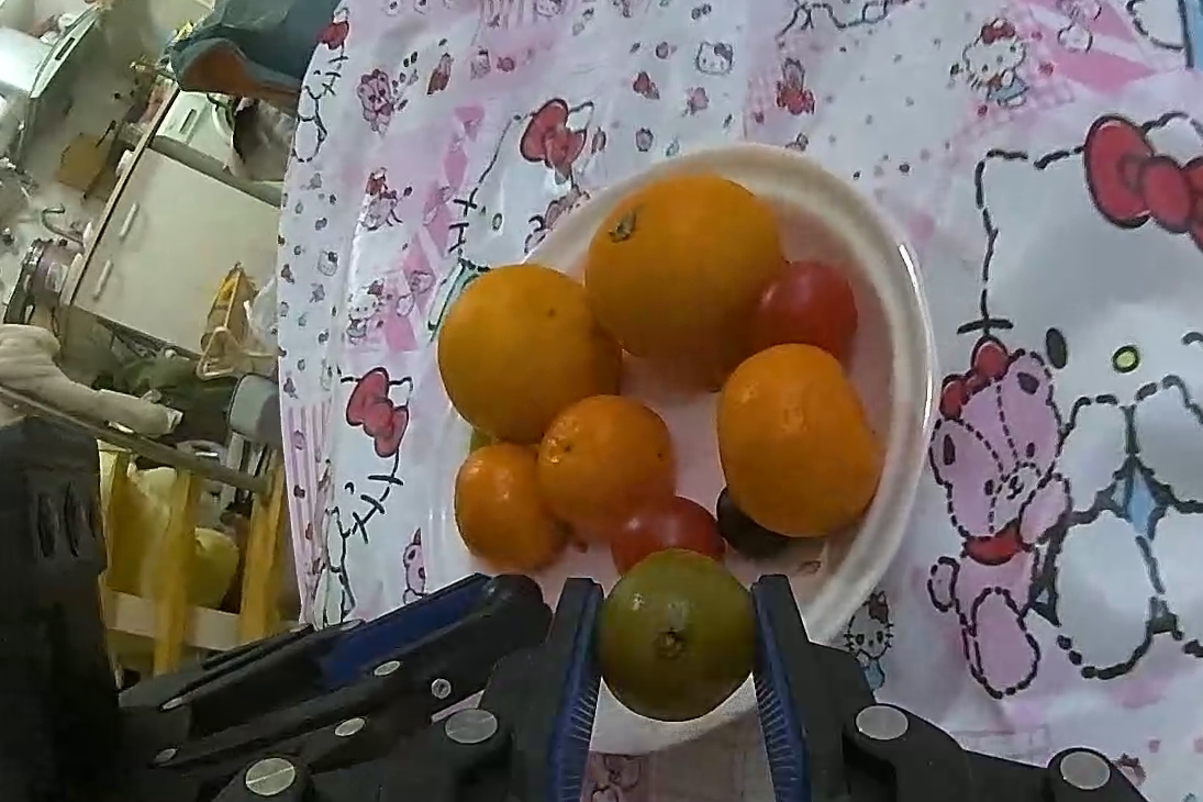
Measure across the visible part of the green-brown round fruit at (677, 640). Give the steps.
Real size ≈ 3.0 cm
Endpoints: (677, 548), (677, 722)
Apparent size = 722 - 548 = 174 px
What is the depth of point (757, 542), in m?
0.18
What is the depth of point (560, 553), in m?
0.23
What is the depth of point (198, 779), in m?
0.10
